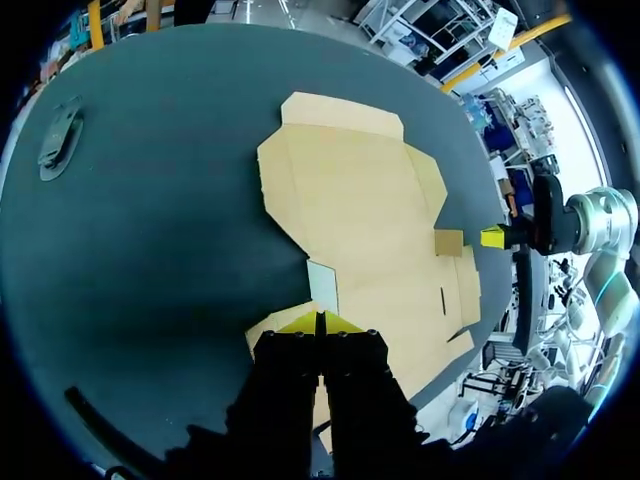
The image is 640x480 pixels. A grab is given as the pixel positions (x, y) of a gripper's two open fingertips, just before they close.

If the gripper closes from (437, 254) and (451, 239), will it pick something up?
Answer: Yes

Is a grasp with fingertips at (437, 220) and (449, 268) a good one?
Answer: Yes

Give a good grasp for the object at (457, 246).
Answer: [[441, 217], [445, 272]]

